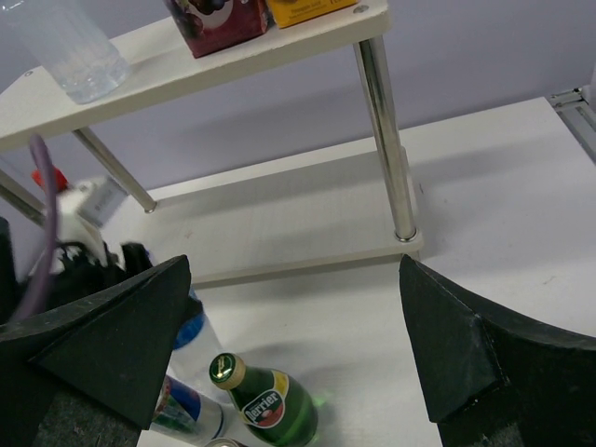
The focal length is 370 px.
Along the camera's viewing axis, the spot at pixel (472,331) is 8.2 cm out.
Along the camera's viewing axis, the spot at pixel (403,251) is 47.8 cm out.
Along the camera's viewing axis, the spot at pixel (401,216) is 44.3 cm out.
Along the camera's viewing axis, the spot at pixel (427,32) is 58.1 cm out.
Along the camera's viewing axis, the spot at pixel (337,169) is 60.2 cm out.
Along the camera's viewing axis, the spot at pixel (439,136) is 66.9 cm out.
